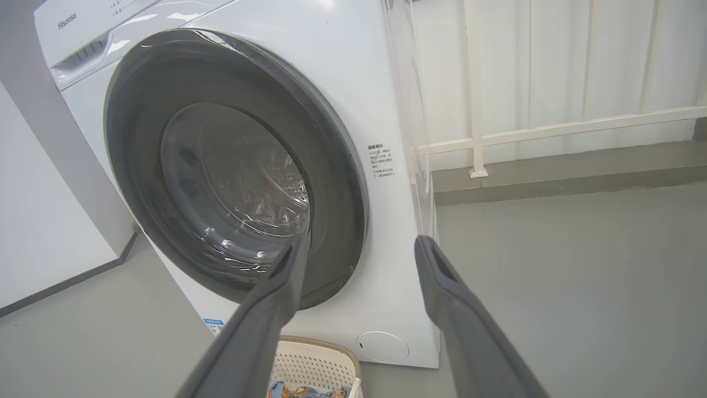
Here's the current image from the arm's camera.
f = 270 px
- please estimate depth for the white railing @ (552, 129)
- 958 millimetres.
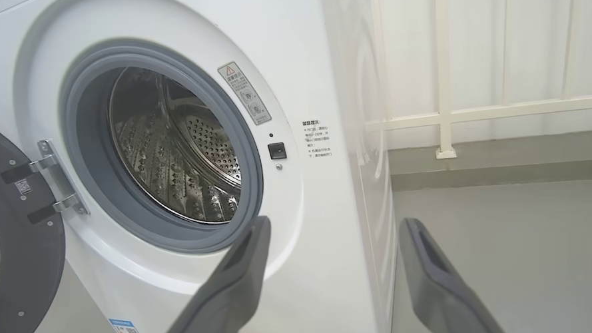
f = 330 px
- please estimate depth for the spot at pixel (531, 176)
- 948 millimetres.
